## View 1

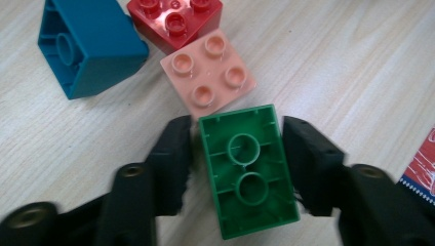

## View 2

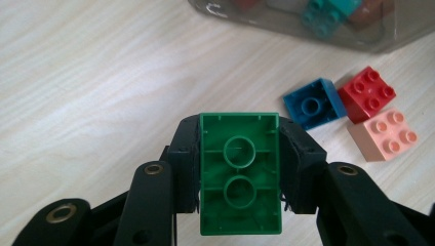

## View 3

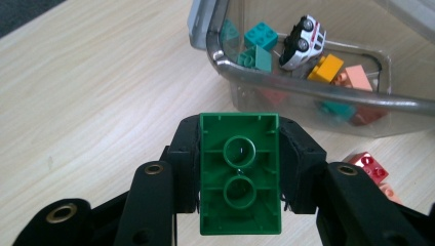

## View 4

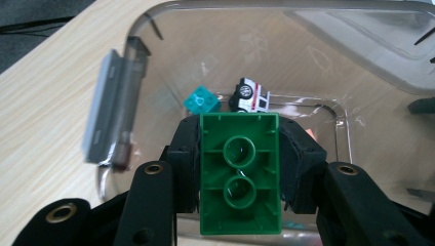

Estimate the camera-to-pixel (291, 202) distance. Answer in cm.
Approx. 8.1cm.
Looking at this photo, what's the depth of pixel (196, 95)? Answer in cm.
Approx. 26.2cm.
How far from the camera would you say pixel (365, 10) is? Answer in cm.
Approx. 30.0cm.
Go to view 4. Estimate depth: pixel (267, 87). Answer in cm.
Approx. 28.5cm.
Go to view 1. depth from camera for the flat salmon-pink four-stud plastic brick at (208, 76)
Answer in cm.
Approx. 9.7cm.
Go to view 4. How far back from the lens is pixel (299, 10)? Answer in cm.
Approx. 31.2cm.
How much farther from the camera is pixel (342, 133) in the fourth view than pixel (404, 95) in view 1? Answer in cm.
13.5cm.
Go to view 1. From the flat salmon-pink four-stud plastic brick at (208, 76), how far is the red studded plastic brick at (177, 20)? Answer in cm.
Approx. 2.9cm.
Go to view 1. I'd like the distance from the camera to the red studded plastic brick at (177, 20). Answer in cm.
Approx. 9.9cm.
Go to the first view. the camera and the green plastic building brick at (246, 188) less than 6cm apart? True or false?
False.
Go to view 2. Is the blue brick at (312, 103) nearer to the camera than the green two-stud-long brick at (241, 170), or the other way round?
The green two-stud-long brick.
